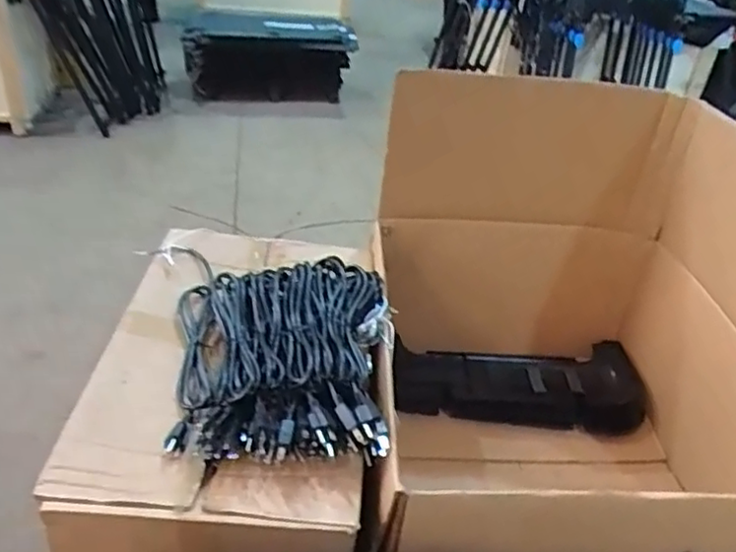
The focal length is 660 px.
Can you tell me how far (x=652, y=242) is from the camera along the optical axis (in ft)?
3.81

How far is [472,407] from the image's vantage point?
3.740ft

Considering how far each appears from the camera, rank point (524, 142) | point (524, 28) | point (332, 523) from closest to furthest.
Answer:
point (332, 523)
point (524, 142)
point (524, 28)

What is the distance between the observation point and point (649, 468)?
1094mm

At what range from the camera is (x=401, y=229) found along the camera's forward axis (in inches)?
44.96

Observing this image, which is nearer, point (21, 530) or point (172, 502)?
point (172, 502)

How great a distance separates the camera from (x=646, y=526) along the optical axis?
28.75 inches

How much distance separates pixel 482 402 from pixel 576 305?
0.27 metres

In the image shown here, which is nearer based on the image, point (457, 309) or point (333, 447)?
point (333, 447)

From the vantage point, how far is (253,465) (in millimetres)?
764

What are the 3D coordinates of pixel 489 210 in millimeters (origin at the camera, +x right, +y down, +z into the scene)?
(219, -118, 1187)

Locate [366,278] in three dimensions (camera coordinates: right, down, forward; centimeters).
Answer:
(-0.3, 0.4, 93.9)

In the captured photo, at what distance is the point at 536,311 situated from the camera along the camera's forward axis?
4.127 feet

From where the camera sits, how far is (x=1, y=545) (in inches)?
64.71

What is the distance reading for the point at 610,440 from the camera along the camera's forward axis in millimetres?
1116

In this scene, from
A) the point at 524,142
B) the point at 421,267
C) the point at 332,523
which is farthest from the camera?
the point at 421,267

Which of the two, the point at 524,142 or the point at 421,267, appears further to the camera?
the point at 421,267

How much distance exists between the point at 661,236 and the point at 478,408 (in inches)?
17.29

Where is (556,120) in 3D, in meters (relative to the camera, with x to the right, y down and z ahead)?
(0.302, -0.249, 1.055)

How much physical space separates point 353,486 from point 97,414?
32.5 cm

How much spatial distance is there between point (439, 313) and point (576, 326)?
0.26 m

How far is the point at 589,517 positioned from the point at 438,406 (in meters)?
0.45

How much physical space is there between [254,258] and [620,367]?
0.68 metres
